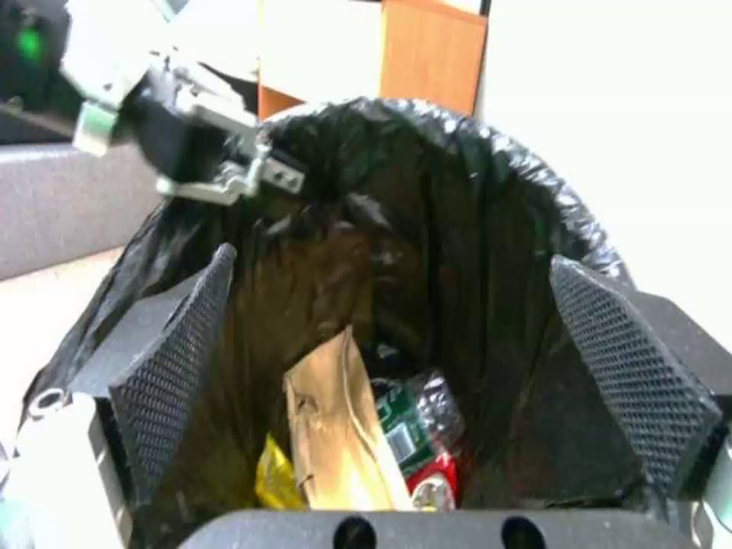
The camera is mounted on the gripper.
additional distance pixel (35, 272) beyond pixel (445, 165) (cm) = 46.0
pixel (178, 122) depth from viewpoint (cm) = 16.5
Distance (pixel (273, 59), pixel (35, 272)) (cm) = 54.4
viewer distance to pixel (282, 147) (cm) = 22.0
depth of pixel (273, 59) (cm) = 77.0
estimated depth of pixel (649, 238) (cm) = 60.7
